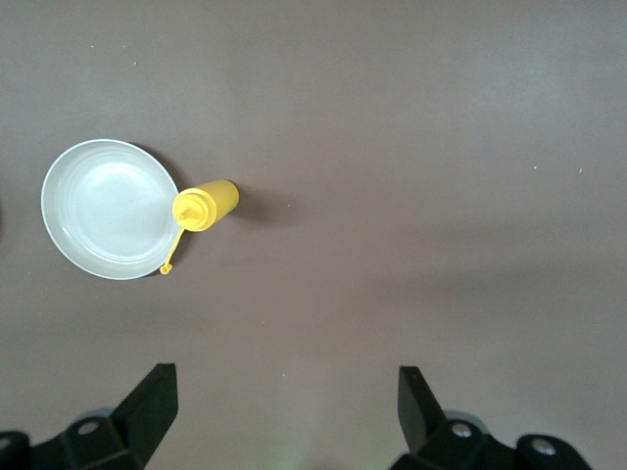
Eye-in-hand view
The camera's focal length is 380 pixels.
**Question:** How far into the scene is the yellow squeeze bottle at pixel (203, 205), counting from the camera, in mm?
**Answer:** Approximately 392 mm.

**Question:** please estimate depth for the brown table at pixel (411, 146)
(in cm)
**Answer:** Roughly 52.0 cm from the viewpoint.

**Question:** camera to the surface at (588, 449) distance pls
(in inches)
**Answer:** Somewhere near 24.7 in.

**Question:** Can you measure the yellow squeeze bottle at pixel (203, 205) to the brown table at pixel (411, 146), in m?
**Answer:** Around 0.294 m, point to point.

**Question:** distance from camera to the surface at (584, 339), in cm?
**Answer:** 58.3 cm, roughly.

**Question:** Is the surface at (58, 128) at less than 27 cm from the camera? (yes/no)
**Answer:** No.

